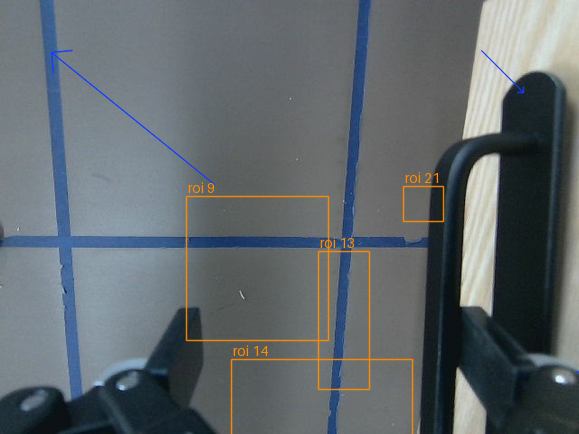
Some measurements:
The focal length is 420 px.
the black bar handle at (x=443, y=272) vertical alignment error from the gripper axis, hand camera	Up by 0.025 metres.
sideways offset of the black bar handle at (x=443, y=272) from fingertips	Right by 0.036 metres.
